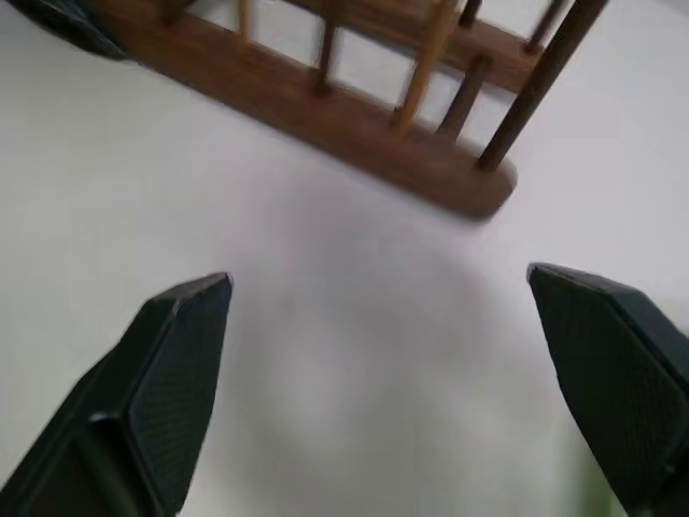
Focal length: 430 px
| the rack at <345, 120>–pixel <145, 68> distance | 10 cm |
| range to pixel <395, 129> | 19 cm |
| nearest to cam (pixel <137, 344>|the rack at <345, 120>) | pixel <137, 344> |
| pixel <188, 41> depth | 20 cm |
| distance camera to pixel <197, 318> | 8 cm |
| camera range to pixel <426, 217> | 19 cm |
